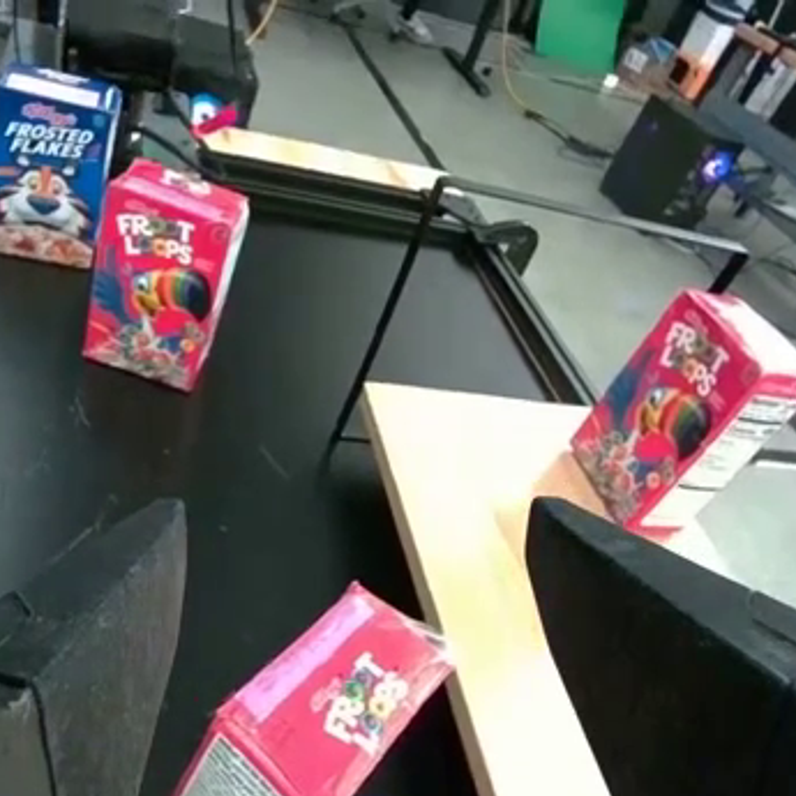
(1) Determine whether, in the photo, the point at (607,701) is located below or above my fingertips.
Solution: Below.
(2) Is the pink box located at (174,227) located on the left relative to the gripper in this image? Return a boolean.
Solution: True
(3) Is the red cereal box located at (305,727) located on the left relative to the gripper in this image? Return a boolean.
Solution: True
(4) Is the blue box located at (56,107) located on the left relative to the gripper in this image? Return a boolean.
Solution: True
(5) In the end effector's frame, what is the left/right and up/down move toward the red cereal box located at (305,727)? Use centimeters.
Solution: Left 1.1 centimeters, then down 9.8 centimeters.
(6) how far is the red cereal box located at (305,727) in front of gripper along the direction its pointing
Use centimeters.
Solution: Roughly 6.7 centimeters.
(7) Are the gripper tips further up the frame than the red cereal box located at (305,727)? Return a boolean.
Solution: True.
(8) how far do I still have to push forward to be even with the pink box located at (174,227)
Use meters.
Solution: Roughly 0.328 meters.
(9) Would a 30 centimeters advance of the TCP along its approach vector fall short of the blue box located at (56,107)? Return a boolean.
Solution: True
